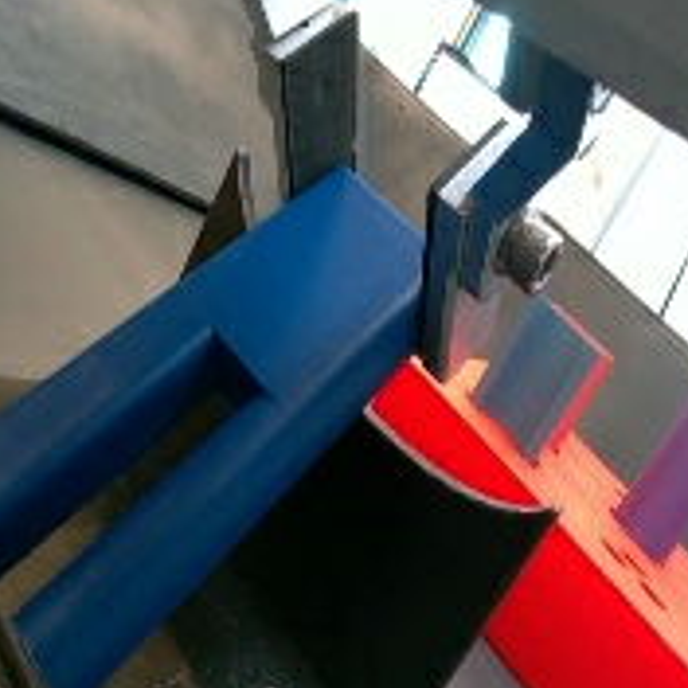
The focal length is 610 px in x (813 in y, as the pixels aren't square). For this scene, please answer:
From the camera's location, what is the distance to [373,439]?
0.154 metres

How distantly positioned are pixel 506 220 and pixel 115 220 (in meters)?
0.253

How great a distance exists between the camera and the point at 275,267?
0.436 feet

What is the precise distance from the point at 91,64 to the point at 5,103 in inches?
2.43

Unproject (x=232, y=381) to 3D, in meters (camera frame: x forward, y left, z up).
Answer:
(0.119, 0.022, -0.006)

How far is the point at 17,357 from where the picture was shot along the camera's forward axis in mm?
186

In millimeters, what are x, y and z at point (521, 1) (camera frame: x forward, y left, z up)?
(73, -21, 30)

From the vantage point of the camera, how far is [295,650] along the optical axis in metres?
0.161

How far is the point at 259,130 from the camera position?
48.5 centimetres

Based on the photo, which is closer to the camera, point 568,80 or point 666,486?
point 568,80

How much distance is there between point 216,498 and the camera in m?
0.103

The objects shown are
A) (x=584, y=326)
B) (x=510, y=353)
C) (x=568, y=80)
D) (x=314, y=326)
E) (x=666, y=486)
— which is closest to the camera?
(x=568, y=80)

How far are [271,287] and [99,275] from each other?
158 mm

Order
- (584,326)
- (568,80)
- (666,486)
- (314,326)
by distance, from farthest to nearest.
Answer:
1. (584,326)
2. (666,486)
3. (314,326)
4. (568,80)

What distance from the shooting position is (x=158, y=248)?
1.066 ft

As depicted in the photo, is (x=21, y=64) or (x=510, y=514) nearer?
(x=510, y=514)

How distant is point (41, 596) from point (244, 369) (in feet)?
0.146

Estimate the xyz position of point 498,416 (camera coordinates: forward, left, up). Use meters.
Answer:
(0.296, -0.075, -0.027)

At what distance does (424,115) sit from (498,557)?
0.568 metres

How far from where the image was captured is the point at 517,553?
13.5 cm

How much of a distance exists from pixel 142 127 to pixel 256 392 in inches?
12.00

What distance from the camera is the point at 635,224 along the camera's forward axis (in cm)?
146.9

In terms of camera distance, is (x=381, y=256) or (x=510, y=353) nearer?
(x=381, y=256)
